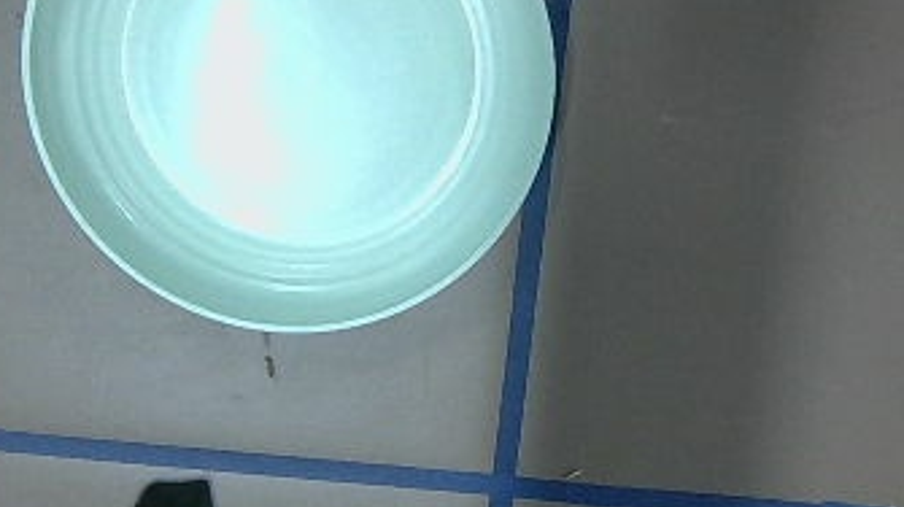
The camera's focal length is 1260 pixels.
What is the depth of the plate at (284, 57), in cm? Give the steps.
Physical size ≈ 19.4 cm
Edges: (22, 67), (551, 67)
Apparent size = 551 - 22 = 529 px
Depth = focal length * physical size / apparent size = 1260 * 19.4 / 529 = 46.2 cm
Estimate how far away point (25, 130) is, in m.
0.491
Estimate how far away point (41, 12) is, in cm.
45.9
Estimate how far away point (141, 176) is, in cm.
48.4
